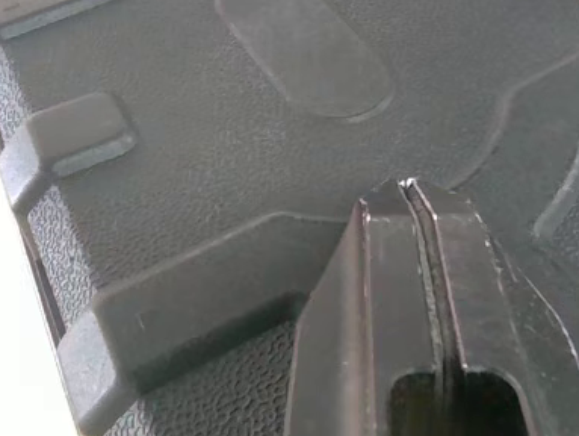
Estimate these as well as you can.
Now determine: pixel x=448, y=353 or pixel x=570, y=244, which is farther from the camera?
pixel x=570, y=244
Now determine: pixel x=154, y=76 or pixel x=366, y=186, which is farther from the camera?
pixel x=154, y=76
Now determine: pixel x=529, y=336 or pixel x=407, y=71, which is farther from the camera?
pixel x=407, y=71
